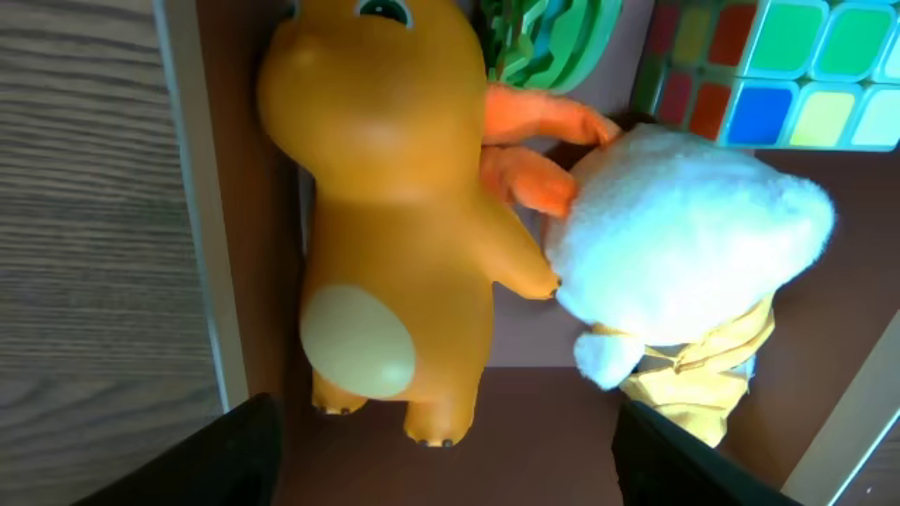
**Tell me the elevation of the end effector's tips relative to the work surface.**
approx. 11.0 centimeters

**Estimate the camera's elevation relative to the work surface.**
approx. 18.0 centimeters

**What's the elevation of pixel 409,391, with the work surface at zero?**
approx. 7.3 centimeters

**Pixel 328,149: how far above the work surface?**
approx. 6.4 centimeters

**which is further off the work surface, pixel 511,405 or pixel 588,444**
pixel 588,444

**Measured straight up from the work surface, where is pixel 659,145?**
approx. 4.9 centimeters

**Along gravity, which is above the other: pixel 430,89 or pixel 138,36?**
pixel 430,89

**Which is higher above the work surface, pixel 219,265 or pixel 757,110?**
pixel 219,265

